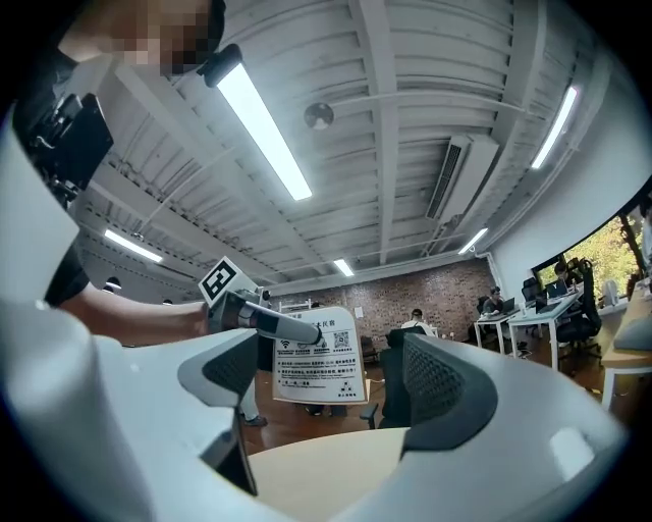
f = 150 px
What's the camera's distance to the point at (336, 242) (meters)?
3.33 meters
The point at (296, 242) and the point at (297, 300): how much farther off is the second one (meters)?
1.98 meters
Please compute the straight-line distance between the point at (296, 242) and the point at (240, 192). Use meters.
1.43 meters
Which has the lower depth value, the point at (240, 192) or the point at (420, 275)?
the point at (240, 192)
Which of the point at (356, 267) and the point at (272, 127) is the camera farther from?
the point at (356, 267)
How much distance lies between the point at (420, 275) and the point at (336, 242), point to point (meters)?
2.66 meters
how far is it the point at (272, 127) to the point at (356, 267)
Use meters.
4.03 meters
